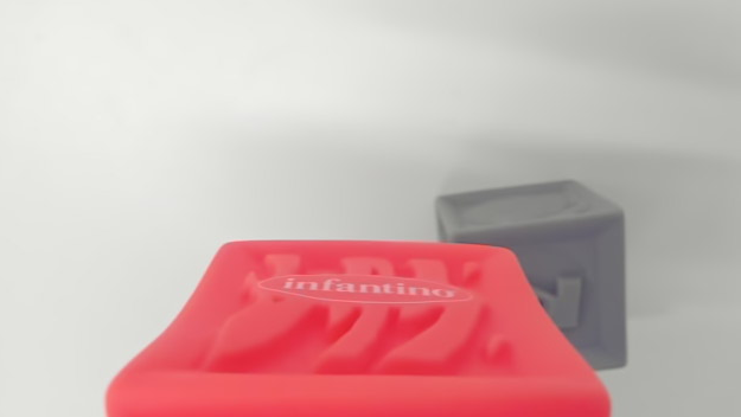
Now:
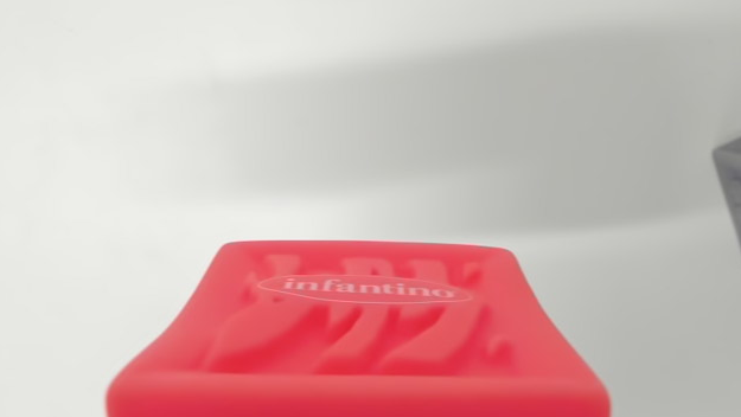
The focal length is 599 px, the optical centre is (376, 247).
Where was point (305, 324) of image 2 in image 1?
moved
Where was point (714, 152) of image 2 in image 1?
[438, 199]
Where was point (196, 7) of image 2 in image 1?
out of view
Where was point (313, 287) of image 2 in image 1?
moved
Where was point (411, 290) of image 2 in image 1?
moved
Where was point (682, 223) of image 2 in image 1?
hidden
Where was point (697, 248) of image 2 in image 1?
hidden
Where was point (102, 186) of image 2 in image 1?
out of view
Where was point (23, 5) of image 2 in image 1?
out of view
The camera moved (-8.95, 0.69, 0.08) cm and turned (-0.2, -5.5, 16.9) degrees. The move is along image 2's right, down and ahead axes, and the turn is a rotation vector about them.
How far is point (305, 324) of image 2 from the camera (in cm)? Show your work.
Same point in image 1: it moved, so can't triangulate
Estimated depth ~ 8.3 cm
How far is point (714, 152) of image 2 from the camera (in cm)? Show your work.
Same point in image 1: (438, 199)
Lens distortion: small
Without the rotation = (438, 199) rotated by (0.2, 5.5, -16.9) degrees = (479, 172)
Shift in x = 479 - 714 = -235 px
Pixels from centre = 479 - 376 = 103 px
Depth = (focal length * move right - pixels from centre * move ahead) / shift = (599 * (-8.95) - 103 * 0.08) / (-235) = (-5361.05 - 8.24) / (-235) = -5369.29 / (-235) = 22.8 cm
